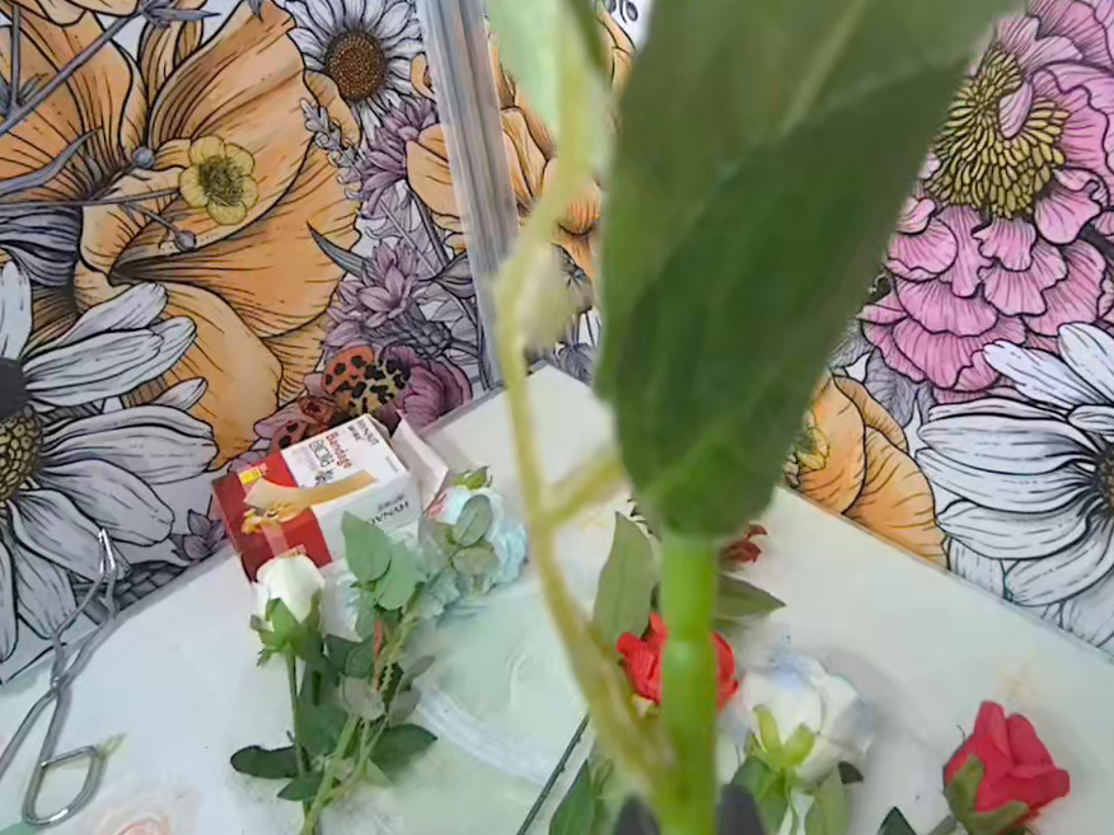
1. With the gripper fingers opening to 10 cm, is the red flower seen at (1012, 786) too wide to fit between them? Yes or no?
no
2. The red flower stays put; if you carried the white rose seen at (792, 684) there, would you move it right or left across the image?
right
